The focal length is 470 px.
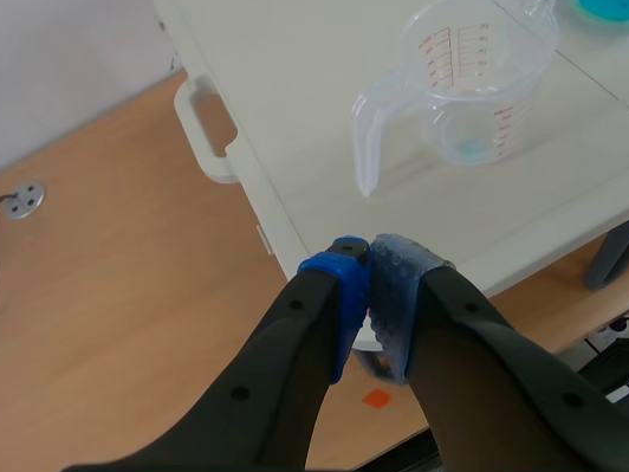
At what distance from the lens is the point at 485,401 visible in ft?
0.248

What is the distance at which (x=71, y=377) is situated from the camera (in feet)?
1.929

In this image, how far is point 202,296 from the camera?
59.4cm

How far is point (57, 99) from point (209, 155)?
1.674 ft

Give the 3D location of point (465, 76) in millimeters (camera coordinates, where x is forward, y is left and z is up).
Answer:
(347, -114, 120)

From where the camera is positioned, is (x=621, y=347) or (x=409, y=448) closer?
(x=621, y=347)

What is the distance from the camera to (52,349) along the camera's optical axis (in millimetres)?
615

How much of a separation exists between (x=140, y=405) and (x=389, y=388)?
0.295 meters

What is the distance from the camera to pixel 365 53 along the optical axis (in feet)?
1.375

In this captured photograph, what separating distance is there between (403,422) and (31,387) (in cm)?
47.1

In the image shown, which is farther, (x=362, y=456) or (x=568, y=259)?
(x=568, y=259)

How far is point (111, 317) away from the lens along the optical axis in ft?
2.015

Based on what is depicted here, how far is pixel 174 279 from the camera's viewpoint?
2.024 ft

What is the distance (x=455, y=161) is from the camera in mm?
342

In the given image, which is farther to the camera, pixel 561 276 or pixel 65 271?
pixel 65 271

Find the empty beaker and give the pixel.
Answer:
(465, 92)

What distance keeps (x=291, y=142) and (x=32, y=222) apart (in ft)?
1.796

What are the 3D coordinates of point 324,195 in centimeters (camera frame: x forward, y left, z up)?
(35.6, -0.8, 3.1)
